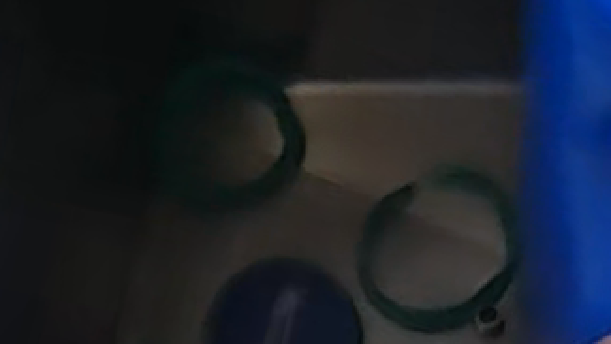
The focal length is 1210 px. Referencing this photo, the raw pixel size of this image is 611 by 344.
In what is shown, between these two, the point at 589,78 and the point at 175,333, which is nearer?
the point at 589,78

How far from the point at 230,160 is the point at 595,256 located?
0.510 metres

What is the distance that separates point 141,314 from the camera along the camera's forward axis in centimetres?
98.8

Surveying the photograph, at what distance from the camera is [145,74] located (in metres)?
0.939

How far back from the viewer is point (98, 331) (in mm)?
944

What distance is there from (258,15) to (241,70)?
53 mm

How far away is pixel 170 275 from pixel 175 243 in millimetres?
32

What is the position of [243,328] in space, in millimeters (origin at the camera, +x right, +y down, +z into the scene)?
(-48, 122, 962)

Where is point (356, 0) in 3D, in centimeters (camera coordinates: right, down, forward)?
(4.4, -15.0, 106.1)

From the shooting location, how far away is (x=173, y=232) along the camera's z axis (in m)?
1.046

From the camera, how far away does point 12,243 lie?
0.781m

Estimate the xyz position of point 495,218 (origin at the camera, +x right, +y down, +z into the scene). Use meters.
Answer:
(0.152, 0.038, 0.964)

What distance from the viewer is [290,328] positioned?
37.31 inches

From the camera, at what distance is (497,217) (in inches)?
37.92

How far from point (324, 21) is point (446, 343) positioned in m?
0.303

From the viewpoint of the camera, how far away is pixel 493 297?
946 mm

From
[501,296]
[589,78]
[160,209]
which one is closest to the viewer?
[589,78]

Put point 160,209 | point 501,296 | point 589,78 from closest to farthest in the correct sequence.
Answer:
1. point 589,78
2. point 501,296
3. point 160,209

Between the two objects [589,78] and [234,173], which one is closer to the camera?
[589,78]

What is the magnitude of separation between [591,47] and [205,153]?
503mm

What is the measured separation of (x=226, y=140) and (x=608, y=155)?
1.656 ft

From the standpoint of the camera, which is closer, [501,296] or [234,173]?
[501,296]

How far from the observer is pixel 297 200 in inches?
42.24
